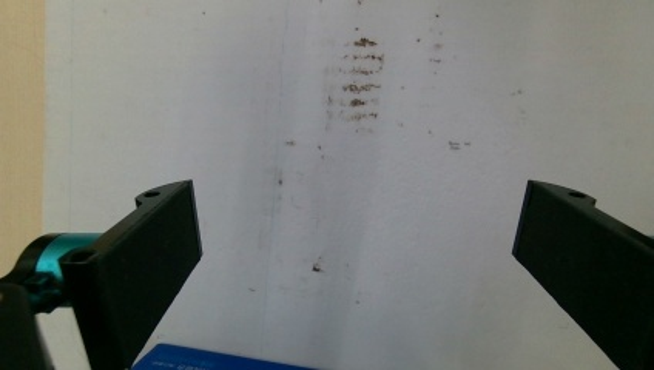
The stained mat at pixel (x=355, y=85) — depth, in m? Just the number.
0.257
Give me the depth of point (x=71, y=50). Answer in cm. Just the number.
27.6
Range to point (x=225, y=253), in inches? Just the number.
11.0
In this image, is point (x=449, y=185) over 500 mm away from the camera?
no
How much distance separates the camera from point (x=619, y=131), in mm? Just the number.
243
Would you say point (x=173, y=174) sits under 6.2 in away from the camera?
no
